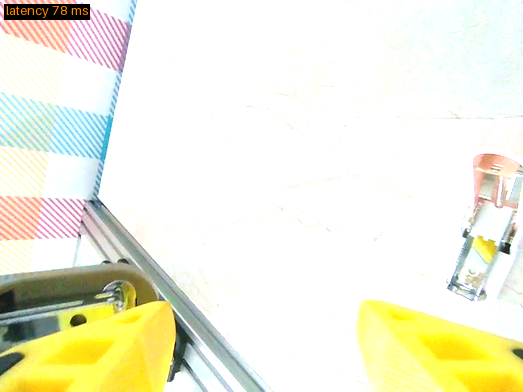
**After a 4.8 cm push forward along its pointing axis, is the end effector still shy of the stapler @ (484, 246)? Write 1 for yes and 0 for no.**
1

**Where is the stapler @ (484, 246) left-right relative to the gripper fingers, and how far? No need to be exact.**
12 cm to the right.

